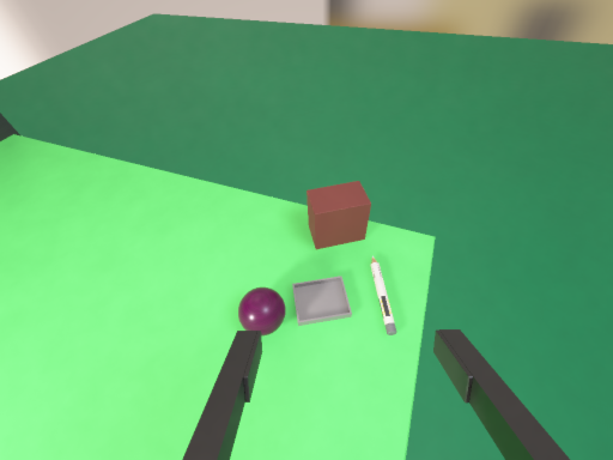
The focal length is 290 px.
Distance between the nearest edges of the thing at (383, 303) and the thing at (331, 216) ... 1.6 inches
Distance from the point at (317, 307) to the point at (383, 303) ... 3.9 inches
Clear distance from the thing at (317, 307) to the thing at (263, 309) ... 0.7 inches
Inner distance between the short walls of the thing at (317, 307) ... 2.9 inches
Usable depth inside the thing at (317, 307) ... 0.4 inches
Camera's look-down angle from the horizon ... 50°
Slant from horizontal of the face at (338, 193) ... 0°
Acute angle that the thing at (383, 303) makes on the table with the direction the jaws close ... 86°
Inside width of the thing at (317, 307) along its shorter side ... 2.3 inches
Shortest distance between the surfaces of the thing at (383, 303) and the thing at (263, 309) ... 5.6 inches
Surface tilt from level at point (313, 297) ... 0°
